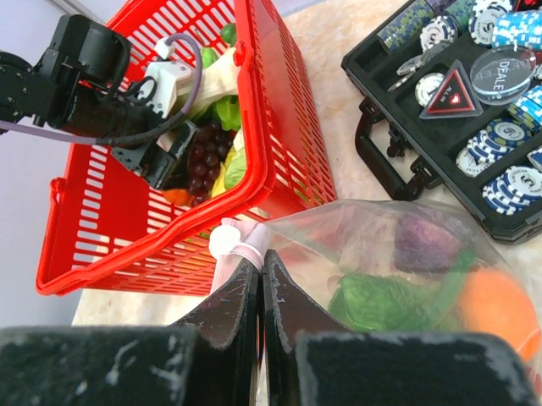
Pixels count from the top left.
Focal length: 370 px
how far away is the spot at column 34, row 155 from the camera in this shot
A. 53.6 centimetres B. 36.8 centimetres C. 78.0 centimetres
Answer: C. 78.0 centimetres
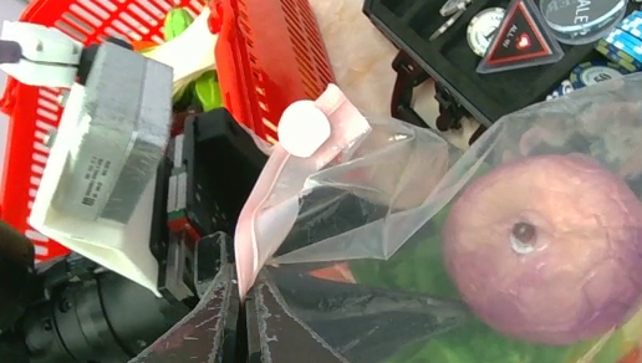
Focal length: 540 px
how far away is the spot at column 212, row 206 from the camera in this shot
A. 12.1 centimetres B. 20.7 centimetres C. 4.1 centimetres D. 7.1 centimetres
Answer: B. 20.7 centimetres
